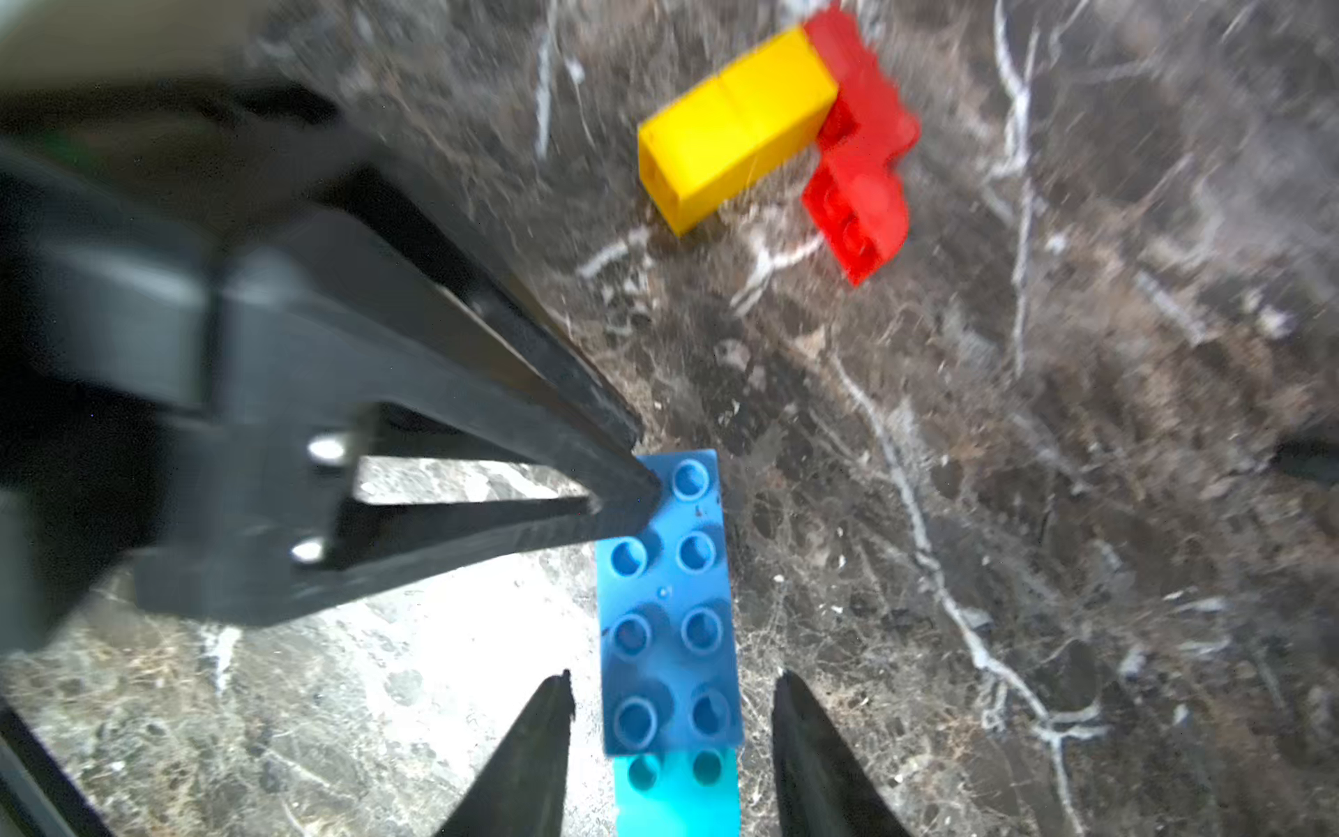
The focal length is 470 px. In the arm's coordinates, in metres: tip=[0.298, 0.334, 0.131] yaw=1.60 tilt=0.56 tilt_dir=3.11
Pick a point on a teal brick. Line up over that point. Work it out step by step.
Teal brick: pixel (678, 796)
Going straight down, the gripper lands at: (664, 681)
Error right in the picture ≈ 0.003 m
Error up in the picture ≈ -0.022 m
Picture right, in the arm's axes = (cos(yaw), sin(yaw)) = (cos(1.60), sin(1.60)) = (-0.029, 1.000)
Picture up, in the arm's axes = (-sin(yaw), cos(yaw)) = (-1.000, -0.029)
Move = error right × picture right + error up × picture up = 0.003 × (-0.029, 1.000) + (-0.022) × (-1.000, -0.029) = (0.022, 0.004) m
Goal = tip + move = (0.298, 0.334) + (0.022, 0.004) = (0.320, 0.338) m
Length of the move = √(0.022² + 0.004²) = 0.022 m
Lined up to begin with (within 0.02 m)? 0.022 ≥ 0.02, so no
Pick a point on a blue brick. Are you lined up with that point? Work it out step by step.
Blue brick: pixel (665, 601)
Going straight down, the gripper lands at: (664, 681)
Error right in the picture ≈ 0.000 m
Error up in the picture ≈ 0.015 m
Picture right, in the arm's axes = (cos(yaw), sin(yaw)) = (cos(1.60), sin(1.60)) = (-0.029, 1.000)
Picture up, in the arm's axes = (-sin(yaw), cos(yaw)) = (-1.000, -0.029)
Move = error right × picture right + error up × picture up = 0.000 × (-0.029, 1.000) + 0.015 × (-1.000, -0.029) = (-0.015, 0.000) m
Goal = tip + move = (0.298, 0.334) + (-0.015, 0.000) = (0.283, 0.334) m
Length of the move = √((-0.015)² + 0.000²) = 0.015 m
Lined up (within 0.02 m)? 0.015 < 0.02, so yes
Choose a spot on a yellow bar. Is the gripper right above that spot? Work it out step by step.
Yellow bar: pixel (732, 131)
Going straight down, the gripper lands at: (664, 681)
Error right in the picture ≈ 0.029 m
Error up in the picture ≈ 0.170 m
Picture right, in the arm's axes = (cos(yaw), sin(yaw)) = (cos(1.60), sin(1.60)) = (-0.029, 1.000)
Picture up, in the arm's axes = (-sin(yaw), cos(yaw)) = (-1.000, -0.029)
Move = error right × picture right + error up × picture up = 0.029 × (-0.029, 1.000) + 0.170 × (-1.000, -0.029) = (-0.171, 0.024) m
Goal = tip + move = (0.298, 0.334) + (-0.171, 0.024) = (0.127, 0.358) m
Length of the move = √((-0.171)² + 0.024²) = 0.173 m
Lined up (within 0.02 m)? 0.173 ≥ 0.02, so no
